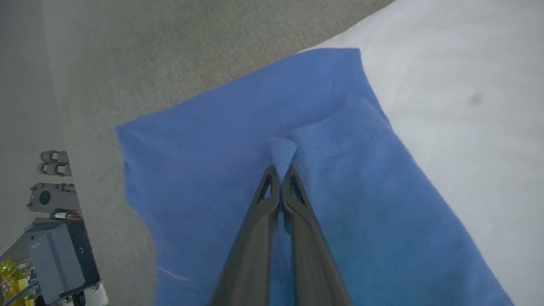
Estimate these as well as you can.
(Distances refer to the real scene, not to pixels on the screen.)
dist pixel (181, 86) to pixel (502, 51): 7.8 inches
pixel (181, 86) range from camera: 5.3 inches
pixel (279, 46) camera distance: 5.1 inches
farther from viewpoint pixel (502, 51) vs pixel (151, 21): pixel (151, 21)
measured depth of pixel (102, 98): 5.8 inches
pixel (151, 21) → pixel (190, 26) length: 1.3 inches
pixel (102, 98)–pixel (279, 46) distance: 5.2 inches
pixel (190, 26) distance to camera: 5.6 inches
